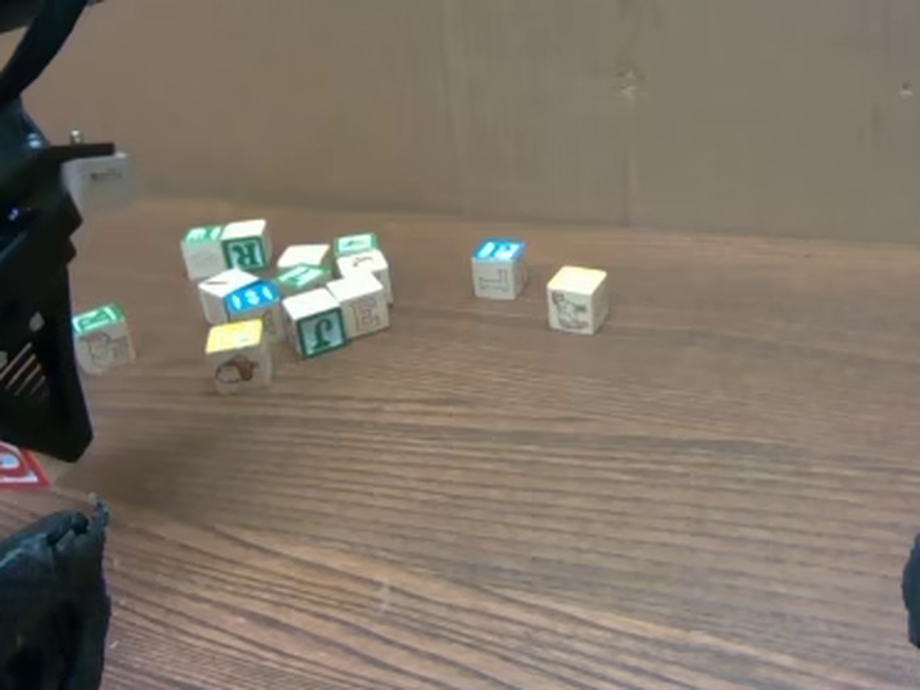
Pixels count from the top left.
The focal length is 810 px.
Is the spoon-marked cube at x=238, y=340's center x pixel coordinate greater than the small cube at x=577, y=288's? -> No.
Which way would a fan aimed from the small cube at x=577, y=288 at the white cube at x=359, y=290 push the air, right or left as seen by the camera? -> Left.
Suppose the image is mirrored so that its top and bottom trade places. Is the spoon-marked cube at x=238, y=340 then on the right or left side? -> Left.
